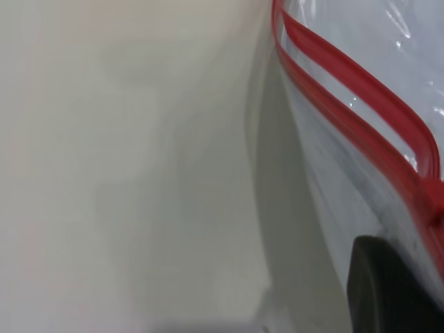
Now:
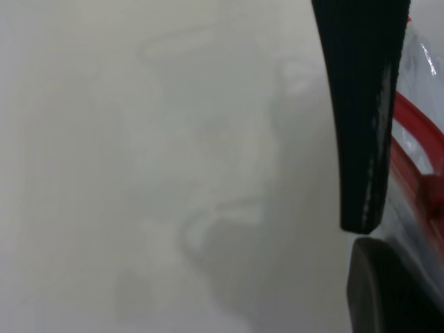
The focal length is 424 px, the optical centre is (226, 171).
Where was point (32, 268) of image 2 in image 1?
out of view
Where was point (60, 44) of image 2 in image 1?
out of view
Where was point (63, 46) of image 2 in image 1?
out of view
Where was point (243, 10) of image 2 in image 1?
out of view
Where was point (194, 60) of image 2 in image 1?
out of view
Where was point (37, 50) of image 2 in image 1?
out of view
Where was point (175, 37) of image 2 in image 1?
out of view
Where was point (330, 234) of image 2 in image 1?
out of view
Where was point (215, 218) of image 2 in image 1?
out of view
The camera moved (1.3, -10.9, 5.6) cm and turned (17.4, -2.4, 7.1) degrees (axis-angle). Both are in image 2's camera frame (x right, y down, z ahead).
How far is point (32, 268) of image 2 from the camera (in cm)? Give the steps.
Same point in image 1: out of view, so can't triangulate
Estimated depth ≈ 29.4 cm
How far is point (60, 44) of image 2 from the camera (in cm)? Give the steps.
Same point in image 1: out of view, so can't triangulate
Estimated depth ≈ 45.6 cm
